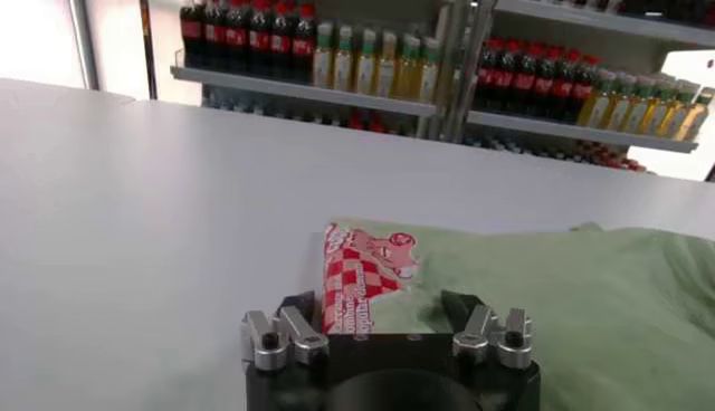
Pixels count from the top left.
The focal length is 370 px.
**what depth is point (658, 40) at
(Unit: cm) Leave out the unit.**
149.1

**Which is the far one, point (231, 254) or point (108, 164)?**
point (108, 164)

**Between point (589, 150) and point (106, 198), which is nearer the lens?**
point (106, 198)

